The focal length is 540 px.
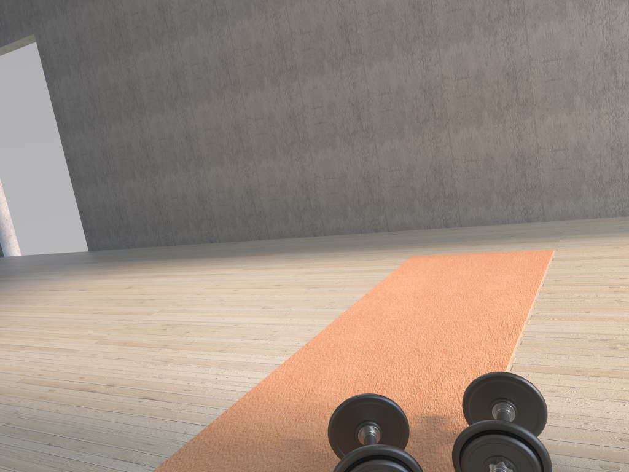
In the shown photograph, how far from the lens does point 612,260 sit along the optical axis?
232 centimetres

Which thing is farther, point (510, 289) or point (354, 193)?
point (354, 193)

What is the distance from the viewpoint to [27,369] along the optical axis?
88.0 inches

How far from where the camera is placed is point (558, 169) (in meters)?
3.15

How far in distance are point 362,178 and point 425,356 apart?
2190 mm

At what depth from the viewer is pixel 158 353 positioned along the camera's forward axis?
2.15 metres

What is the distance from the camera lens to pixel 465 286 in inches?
91.2

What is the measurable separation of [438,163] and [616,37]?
1.16 meters

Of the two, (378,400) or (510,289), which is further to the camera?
(510,289)

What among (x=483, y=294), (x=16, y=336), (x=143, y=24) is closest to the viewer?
(x=483, y=294)

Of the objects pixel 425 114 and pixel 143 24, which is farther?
pixel 143 24

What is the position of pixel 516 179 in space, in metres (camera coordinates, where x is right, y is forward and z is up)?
(1.21, 3.27, 0.34)

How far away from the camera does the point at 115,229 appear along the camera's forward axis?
5.08 m

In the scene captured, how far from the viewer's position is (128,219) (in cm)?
496

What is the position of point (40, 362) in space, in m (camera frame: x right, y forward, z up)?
(-1.15, 2.28, -0.53)

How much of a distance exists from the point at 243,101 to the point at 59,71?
2039 mm

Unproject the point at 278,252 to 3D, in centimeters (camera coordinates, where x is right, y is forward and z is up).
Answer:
(-24, 371, -11)

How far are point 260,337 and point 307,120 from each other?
2101 millimetres

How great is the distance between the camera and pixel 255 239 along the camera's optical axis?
432cm

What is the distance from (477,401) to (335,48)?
292cm

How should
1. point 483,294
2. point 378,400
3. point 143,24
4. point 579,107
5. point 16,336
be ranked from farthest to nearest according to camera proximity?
point 143,24, point 579,107, point 16,336, point 483,294, point 378,400

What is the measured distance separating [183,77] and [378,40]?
1647 mm

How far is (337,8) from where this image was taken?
3547 mm
